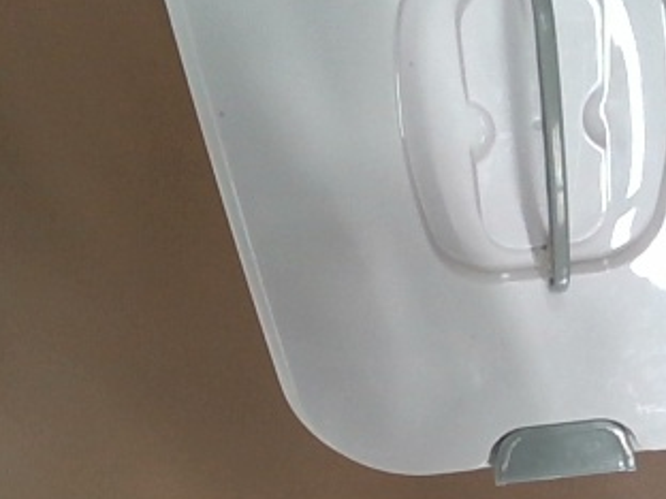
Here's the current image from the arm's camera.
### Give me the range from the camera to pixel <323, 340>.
34.2 centimetres

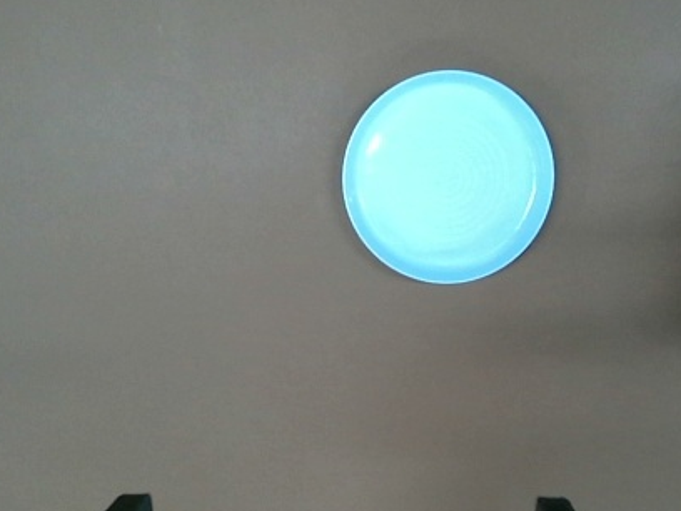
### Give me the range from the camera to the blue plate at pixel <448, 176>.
58.2 centimetres

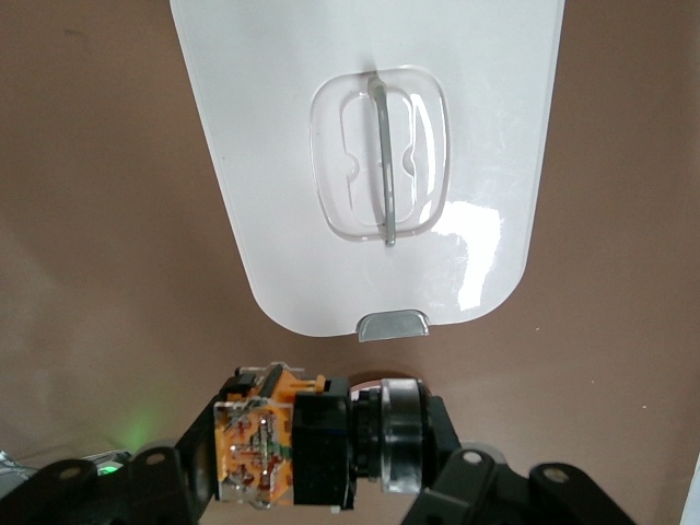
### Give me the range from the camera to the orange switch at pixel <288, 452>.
12.5 centimetres

